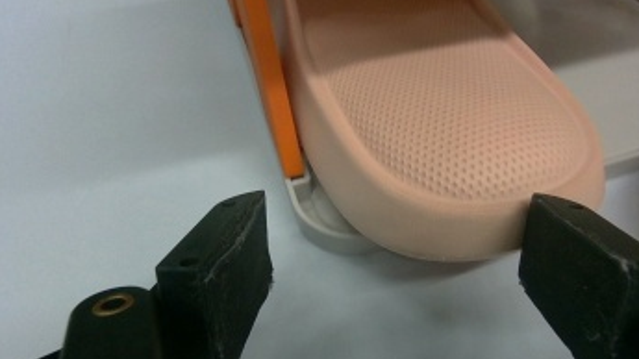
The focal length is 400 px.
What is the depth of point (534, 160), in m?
0.098
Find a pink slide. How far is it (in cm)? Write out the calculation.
Location: (439, 124)
Edges: (297, 123), (589, 123)
Apparent span = 589 - 297 = 292 px
Physical span ≈ 9.0 cm
Distance from the camera = focal length · physical span / apparent span = 400 · 9.0 / 292 = 12.3 cm
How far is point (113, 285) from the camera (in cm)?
13.1
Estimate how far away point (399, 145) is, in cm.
11.7
